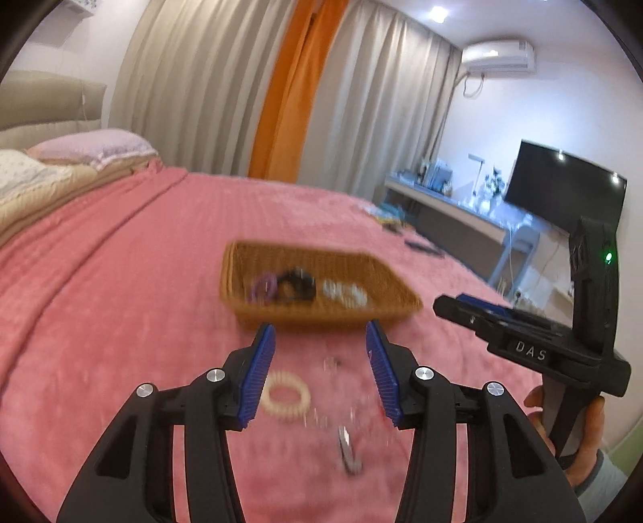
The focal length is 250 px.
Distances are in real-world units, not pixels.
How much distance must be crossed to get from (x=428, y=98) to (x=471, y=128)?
577 millimetres

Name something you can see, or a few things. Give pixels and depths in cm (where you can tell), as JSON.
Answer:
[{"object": "woven brown basket", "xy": [241, 262]}, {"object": "clear beaded bracelet", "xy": [346, 294]}, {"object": "black band", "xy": [295, 284]}, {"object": "purple band", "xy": [263, 287]}, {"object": "silver clip", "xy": [348, 451], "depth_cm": 18.3}, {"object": "cream spiral hair tie", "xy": [286, 396]}]

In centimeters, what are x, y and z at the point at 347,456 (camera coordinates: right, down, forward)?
(2.4, 17.6, 17.8)

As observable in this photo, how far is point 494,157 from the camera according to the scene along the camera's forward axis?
157.3cm

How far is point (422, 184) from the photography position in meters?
2.220

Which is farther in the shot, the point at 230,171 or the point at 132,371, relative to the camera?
the point at 230,171

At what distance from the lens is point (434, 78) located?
6.111 feet

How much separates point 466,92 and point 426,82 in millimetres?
433

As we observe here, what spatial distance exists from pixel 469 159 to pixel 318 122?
142.2 centimetres

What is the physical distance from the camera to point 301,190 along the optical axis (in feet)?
4.402

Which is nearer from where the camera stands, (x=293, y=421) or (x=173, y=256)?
(x=293, y=421)

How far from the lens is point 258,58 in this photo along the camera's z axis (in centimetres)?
141.5

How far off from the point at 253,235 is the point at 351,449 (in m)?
0.519

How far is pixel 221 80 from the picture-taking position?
1.433 m

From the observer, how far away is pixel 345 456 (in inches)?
6.98

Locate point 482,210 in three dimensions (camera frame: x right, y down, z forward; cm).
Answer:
(133.6, -45.8, 169.8)

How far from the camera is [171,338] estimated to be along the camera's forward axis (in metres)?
0.251

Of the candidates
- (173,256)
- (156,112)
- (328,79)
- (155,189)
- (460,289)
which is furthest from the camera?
(328,79)
